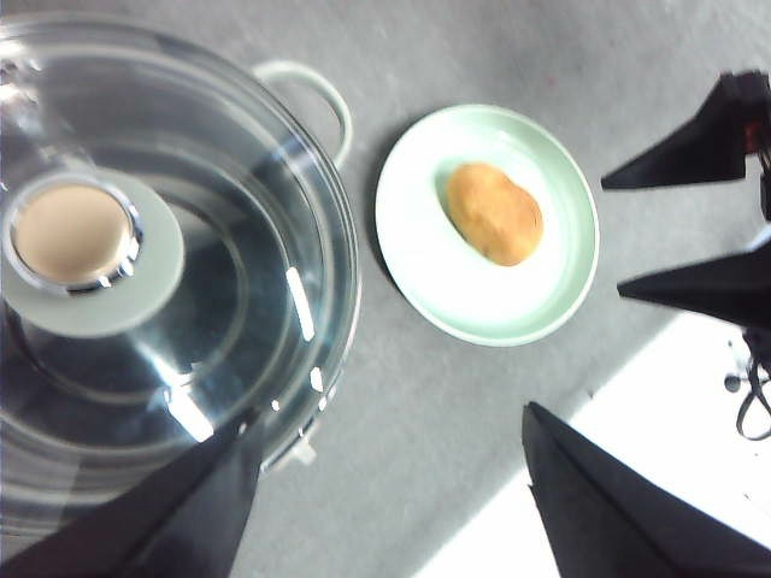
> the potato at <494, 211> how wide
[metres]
0.059
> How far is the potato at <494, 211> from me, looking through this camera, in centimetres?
43.6
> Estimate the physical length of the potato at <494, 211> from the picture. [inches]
3.6
